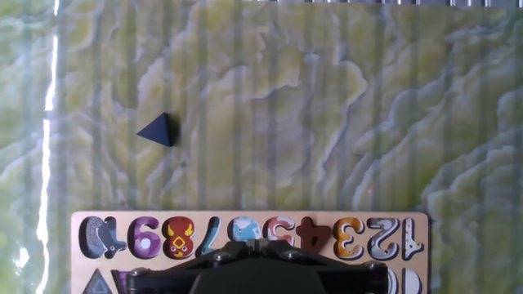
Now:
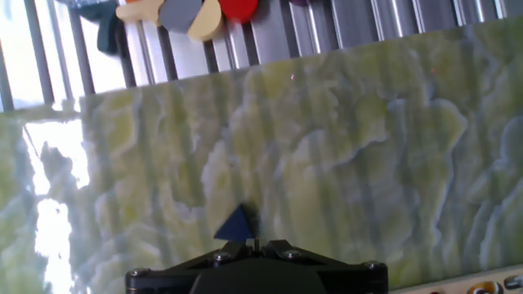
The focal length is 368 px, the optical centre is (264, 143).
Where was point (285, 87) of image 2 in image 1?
[223, 24]
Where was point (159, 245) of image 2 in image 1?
[93, 133]
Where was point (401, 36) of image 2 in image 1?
[329, 2]
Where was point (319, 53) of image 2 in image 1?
[258, 1]
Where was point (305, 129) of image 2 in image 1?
[233, 63]
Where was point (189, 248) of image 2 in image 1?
[116, 142]
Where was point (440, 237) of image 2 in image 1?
[324, 175]
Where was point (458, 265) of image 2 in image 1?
[335, 201]
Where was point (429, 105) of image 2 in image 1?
[338, 64]
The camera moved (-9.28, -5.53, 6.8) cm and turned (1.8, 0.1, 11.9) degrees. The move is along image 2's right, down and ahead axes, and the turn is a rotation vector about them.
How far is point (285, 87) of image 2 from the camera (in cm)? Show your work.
Same point in image 1: (223, 24)
Lens distortion: small
Without the rotation = (223, 24) rotated by (-1.8, -0.1, -11.9) degrees = (200, 47)
Shift in x = 200 − 285 = -85 px
Pixels from centre = 200 − 264 = -64 px
Depth = (focal length × move right − pixels from centre × move ahead) / shift = (368 × (-9.28) − (-64) × 6.8) / (-85) = (-3415.04 − (-435.2)) / (-85) = -2979.84 / (-85) = 35.1 cm
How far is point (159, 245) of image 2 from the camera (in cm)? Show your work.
Same point in image 1: (93, 133)
Lens distortion: small
Without the rotation = (93, 133) rotated by (-1.8, -0.1, -11.9) degrees = (95, 180)
Shift in y = 180 − 245 = -65 px
Pixels from centre = 180 − 143 = 37 px
Depth = (focal length × move down − pixels from centre × move ahead) / shift = (368 × (-5.53) − 37 × 6.8) / (-65) = (-2035.04 − 251.6) / (-65) = -2286.64 / (-65) = 35.2 cm
